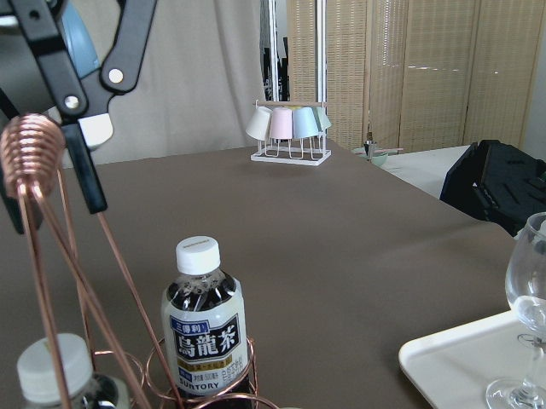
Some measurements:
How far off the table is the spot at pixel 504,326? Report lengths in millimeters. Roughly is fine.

0 mm

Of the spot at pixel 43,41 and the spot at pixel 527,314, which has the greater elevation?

the spot at pixel 43,41

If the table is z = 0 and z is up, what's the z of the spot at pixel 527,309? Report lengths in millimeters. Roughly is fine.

131 mm

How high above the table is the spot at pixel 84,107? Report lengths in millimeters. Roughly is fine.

322 mm

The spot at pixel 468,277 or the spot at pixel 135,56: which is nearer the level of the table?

the spot at pixel 468,277

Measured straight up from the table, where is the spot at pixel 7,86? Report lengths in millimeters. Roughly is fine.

334 mm

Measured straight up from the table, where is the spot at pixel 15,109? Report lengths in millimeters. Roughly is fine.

324 mm

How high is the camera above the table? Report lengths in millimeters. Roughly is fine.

346 mm

